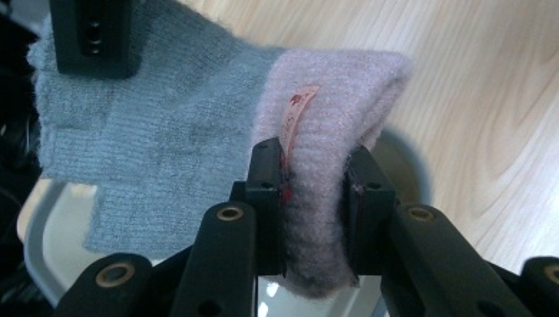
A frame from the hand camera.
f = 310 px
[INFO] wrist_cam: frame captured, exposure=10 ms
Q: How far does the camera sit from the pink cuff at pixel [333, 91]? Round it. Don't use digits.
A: eleven centimetres
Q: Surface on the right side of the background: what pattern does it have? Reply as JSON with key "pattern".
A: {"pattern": "wood grain"}
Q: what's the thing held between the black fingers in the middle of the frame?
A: A knitted fabric item, possibly a sock
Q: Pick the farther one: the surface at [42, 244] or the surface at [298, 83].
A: the surface at [42, 244]
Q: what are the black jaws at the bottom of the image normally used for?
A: They're used for gripping and holding objects.
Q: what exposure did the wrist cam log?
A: 10 ms
